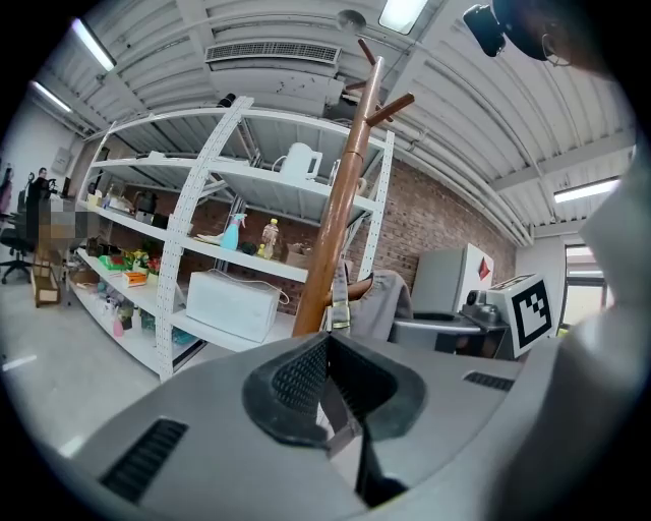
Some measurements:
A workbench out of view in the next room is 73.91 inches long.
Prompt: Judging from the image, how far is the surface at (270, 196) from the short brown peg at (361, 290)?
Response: 95.9cm

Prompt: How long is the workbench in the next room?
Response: The workbench in the next room is 73.91 inches long.

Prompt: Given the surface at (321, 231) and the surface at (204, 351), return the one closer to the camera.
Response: The surface at (321, 231)

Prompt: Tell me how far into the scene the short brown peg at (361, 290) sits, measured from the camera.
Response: 17.5cm

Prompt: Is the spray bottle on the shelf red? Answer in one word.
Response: No

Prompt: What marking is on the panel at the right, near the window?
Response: It has a black square with a blocky white pattern inside it.

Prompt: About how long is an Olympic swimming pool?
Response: 50 meters

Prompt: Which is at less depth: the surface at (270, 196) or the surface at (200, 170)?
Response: The surface at (200, 170)

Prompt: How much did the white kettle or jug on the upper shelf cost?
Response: I can't tell what it cost from a photo.

